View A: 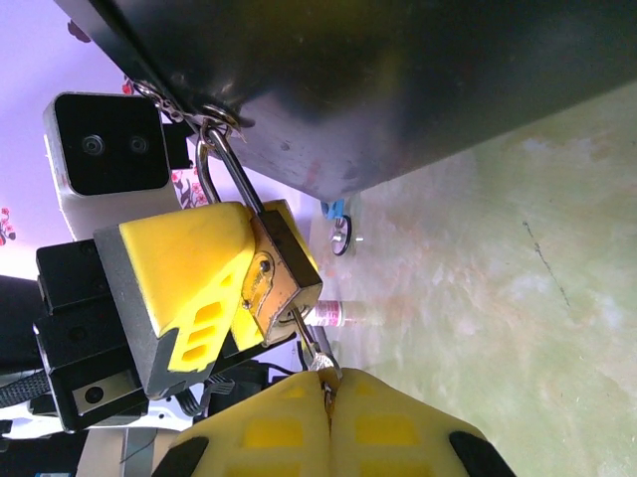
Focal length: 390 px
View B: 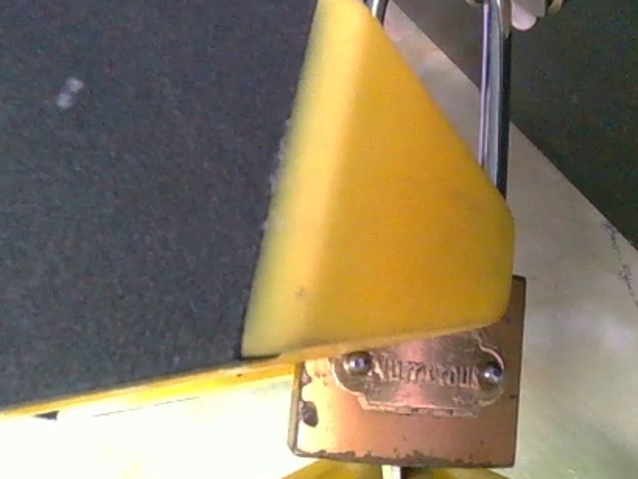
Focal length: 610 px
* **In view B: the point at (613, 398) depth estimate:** 10 centimetres
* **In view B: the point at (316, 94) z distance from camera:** 5 centimetres
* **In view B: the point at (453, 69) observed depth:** 17 centimetres
